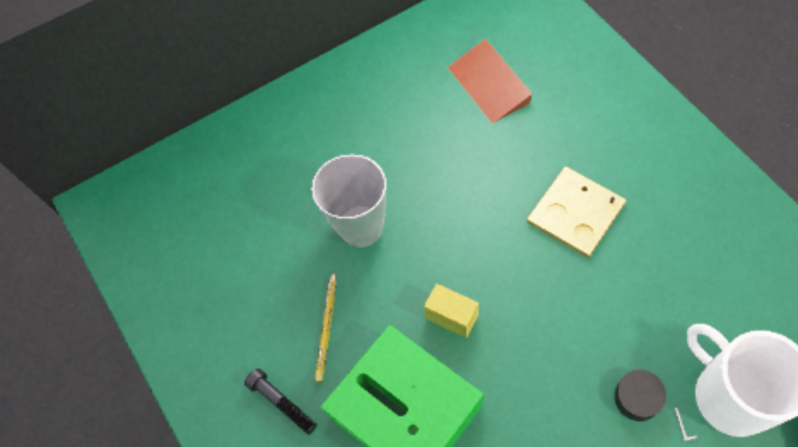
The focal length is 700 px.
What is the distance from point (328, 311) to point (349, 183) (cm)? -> 15.9
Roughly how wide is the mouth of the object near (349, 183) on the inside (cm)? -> 8.2
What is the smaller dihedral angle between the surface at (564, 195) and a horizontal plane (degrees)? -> 2
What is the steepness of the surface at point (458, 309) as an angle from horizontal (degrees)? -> 1
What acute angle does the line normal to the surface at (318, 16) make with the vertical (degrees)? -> 90
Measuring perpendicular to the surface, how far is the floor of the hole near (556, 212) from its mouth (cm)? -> 0.4
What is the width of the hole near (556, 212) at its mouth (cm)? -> 2.8
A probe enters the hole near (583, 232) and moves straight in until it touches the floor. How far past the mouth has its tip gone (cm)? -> 0.6
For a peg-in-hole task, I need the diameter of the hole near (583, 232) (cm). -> 2.6
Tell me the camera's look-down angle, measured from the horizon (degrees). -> 62
